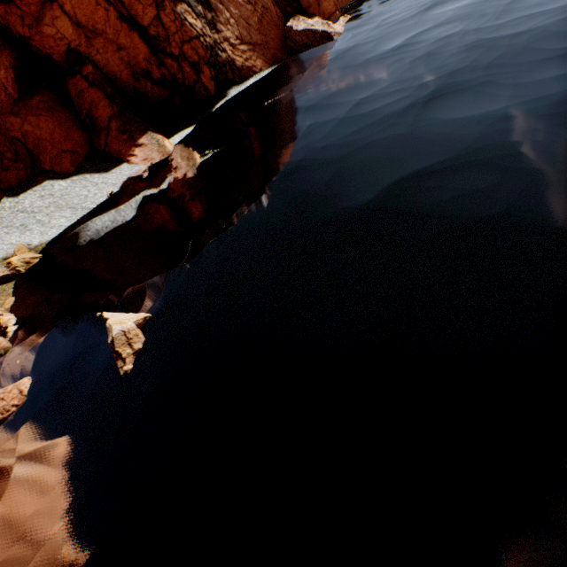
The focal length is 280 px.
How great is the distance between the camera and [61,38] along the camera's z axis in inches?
909

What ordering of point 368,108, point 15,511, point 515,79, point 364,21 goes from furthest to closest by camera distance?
point 364,21 → point 368,108 → point 515,79 → point 15,511

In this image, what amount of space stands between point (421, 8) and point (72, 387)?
40.3 m

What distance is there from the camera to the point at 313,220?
11734 millimetres

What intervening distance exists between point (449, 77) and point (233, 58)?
23.5m

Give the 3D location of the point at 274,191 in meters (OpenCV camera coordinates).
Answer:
(-0.47, -4.60, 14.22)

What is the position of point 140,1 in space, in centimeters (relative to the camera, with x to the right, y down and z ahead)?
(-1209, -2384, 2395)

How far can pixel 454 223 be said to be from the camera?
360 inches

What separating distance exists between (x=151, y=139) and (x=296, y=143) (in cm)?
1462

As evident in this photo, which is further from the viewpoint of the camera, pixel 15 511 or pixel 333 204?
pixel 333 204

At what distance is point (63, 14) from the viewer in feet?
74.3

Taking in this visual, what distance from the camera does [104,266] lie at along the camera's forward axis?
15023mm

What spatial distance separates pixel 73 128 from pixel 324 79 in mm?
21944

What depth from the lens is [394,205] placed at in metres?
10.7

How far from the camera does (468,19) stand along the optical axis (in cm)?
2083

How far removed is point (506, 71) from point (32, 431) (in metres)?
25.6

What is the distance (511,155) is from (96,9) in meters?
32.3

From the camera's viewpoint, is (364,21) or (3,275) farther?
(364,21)

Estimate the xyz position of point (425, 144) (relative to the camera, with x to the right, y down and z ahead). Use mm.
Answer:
(6281, -6125, 12523)

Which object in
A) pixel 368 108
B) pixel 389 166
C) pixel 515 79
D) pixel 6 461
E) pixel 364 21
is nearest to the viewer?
pixel 6 461

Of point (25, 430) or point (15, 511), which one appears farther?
point (25, 430)

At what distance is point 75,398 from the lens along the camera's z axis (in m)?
9.73

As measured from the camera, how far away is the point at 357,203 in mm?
11469
